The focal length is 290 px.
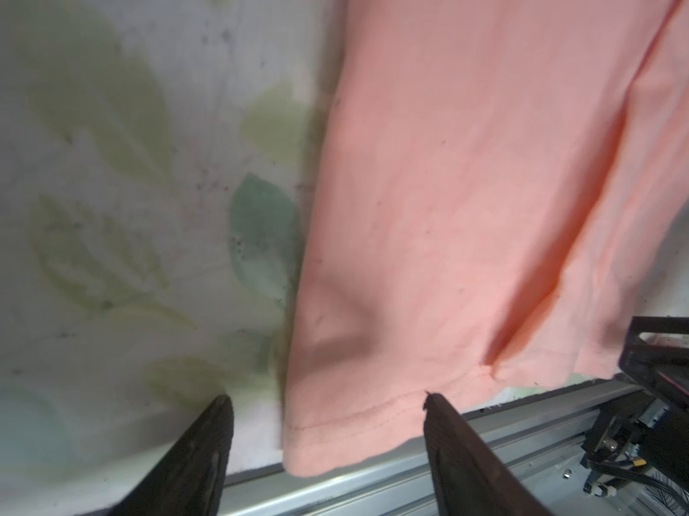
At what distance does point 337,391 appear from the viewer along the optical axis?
11.2 cm

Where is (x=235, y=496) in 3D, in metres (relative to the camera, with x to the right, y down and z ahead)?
(-0.044, 0.090, 0.118)

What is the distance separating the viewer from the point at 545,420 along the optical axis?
9.15 inches

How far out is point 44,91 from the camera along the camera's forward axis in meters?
0.053

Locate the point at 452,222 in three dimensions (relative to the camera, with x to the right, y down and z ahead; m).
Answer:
(0.038, -0.012, 0.103)

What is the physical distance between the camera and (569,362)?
0.558 feet

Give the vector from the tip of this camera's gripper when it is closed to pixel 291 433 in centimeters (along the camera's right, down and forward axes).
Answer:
(-1.5, 1.3, 1.3)

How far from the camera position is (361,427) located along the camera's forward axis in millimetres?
123

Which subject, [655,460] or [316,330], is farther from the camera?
[655,460]

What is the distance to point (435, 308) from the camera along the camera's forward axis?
0.387ft

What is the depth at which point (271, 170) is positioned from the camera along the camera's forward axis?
77mm

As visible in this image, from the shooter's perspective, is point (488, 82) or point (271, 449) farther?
point (271, 449)

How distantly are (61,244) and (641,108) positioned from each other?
200 mm

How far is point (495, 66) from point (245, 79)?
0.246 feet

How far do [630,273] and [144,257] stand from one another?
25.5 centimetres

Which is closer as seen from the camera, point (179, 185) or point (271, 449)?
point (179, 185)

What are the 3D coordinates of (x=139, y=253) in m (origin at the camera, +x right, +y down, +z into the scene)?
(-0.051, -0.001, 0.070)

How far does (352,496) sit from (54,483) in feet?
0.412

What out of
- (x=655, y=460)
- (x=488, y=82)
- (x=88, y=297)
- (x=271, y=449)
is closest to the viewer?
(x=88, y=297)

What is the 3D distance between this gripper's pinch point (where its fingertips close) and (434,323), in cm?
5.4

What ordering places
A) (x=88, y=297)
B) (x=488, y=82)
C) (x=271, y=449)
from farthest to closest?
(x=271, y=449), (x=488, y=82), (x=88, y=297)

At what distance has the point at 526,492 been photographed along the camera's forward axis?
0.210 feet

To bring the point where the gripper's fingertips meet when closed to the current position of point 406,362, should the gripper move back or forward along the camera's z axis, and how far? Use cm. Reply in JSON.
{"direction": "forward", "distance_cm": 2.8}

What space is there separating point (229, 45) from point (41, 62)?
0.035 m

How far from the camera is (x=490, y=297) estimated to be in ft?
0.422

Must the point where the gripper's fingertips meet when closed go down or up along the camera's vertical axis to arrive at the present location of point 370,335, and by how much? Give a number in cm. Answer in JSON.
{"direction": "up", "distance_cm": 2.1}

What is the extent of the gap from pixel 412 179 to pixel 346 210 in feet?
0.075
